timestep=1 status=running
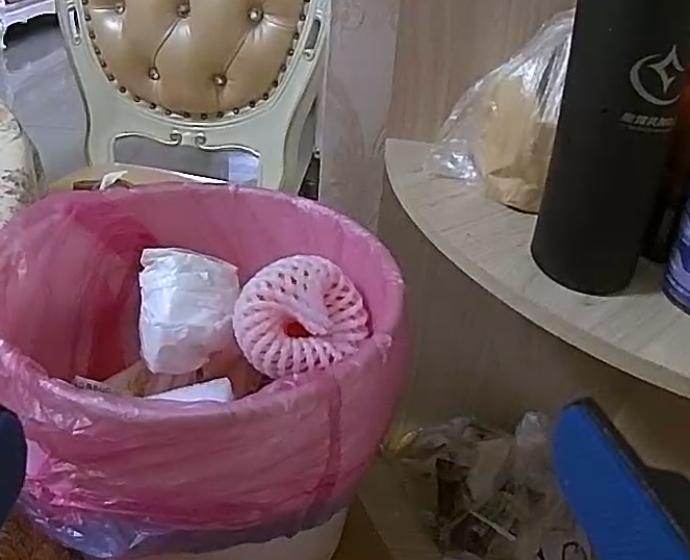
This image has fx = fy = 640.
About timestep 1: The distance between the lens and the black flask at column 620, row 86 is 27.6 centimeters.
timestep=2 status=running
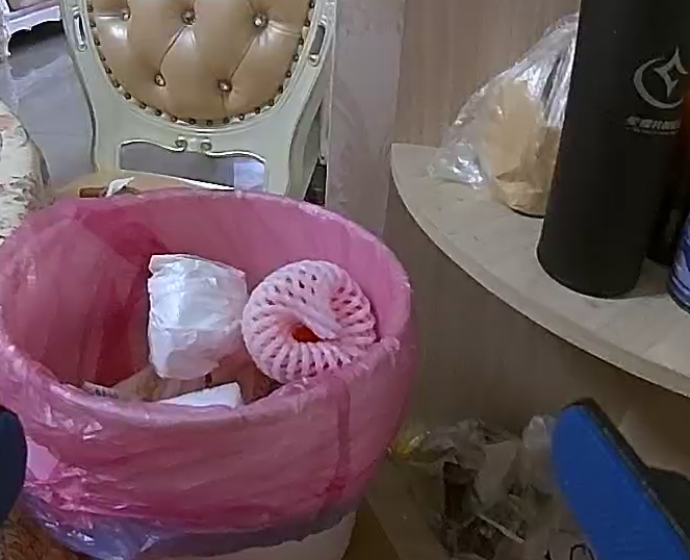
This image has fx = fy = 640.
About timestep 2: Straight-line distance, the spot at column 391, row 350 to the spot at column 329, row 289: 9.1 centimeters.
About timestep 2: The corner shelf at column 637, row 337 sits 30.6 centimeters from the camera.
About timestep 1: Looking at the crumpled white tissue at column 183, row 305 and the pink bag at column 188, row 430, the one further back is the crumpled white tissue.
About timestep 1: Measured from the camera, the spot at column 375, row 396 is 30.1 centimeters away.
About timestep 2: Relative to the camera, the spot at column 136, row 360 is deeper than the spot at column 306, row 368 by 6.7 centimeters.
